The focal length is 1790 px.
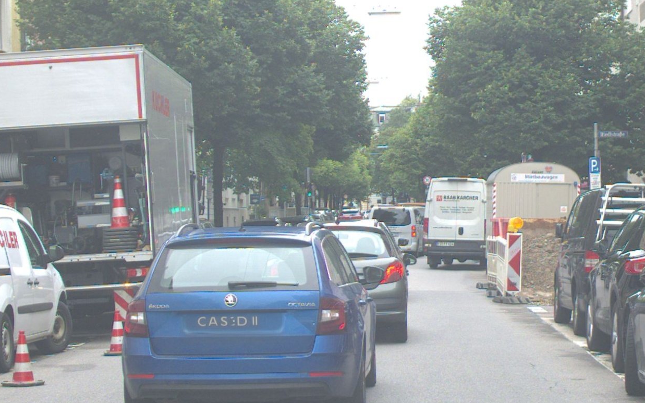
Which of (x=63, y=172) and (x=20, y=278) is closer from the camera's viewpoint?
(x=20, y=278)

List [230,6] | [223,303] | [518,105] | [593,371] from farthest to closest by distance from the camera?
[518,105] > [230,6] > [593,371] > [223,303]

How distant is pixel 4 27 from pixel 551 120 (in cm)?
1878

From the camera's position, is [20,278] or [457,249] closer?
[20,278]

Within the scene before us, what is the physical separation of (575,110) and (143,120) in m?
34.0

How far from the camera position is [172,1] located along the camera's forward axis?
4049 centimetres

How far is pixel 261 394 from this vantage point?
1203 centimetres

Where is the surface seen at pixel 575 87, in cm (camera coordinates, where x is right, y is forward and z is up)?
(799, 5632, 356)

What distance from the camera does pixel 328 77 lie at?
53.8 metres

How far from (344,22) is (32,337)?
88.9 feet

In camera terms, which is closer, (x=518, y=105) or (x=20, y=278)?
(x=20, y=278)

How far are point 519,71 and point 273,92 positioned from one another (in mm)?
12330

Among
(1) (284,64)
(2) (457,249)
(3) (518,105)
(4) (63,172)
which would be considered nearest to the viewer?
(4) (63,172)

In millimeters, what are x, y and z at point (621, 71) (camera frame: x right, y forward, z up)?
(9618, 57415, 4170)

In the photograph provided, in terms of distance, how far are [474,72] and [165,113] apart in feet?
112

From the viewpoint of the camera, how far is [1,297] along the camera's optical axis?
17.8 m

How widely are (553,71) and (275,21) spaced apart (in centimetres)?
1653

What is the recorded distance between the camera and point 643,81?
57453 millimetres

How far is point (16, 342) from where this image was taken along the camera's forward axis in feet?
59.1

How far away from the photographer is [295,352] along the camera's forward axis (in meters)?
12.1

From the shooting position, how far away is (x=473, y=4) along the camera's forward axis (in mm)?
59962

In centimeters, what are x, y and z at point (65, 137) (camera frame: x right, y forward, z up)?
(-384, 2679, 95)

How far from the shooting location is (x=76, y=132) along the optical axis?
26803 mm
